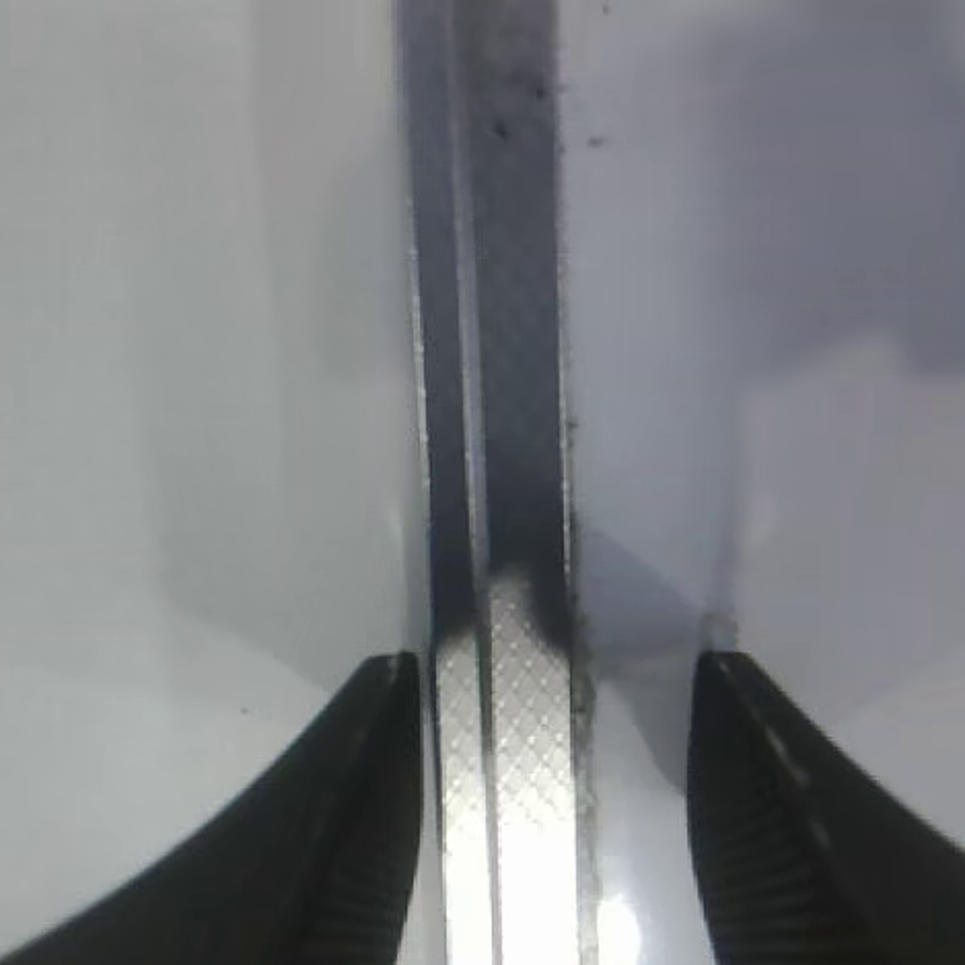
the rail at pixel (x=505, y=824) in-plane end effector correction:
left 6 mm, down 10 mm
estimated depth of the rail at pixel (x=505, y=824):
120 mm
